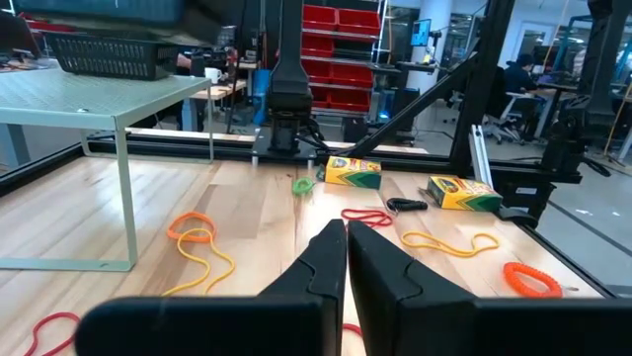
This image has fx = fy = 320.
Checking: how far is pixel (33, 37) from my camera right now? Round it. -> About 209 cm
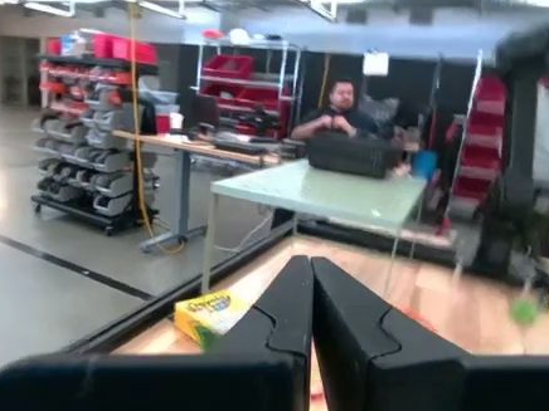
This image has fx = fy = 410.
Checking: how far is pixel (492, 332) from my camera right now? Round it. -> About 52 cm
